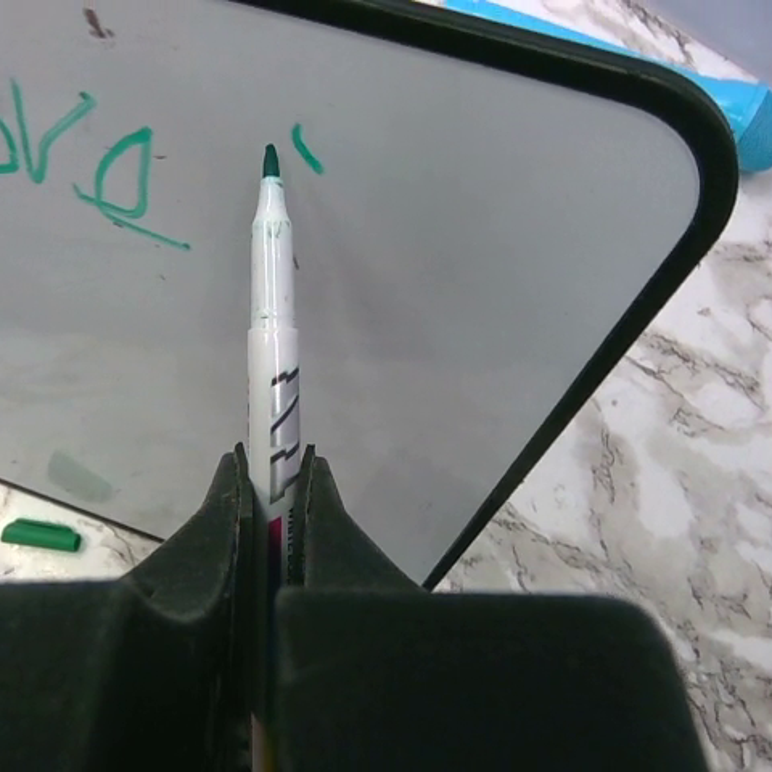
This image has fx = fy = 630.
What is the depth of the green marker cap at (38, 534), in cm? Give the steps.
Actual size ≈ 4.5 cm
Endpoints: (3, 529), (81, 540)
Size in pixels = √((81 - 3)² + (540 - 529)²) = 79 px
Distance = focal length · actual size / size in pixels = 630 · 4.5 / 79 = 35.9 cm
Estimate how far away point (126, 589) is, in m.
0.036
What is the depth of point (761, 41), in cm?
41.4
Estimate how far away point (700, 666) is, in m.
0.331
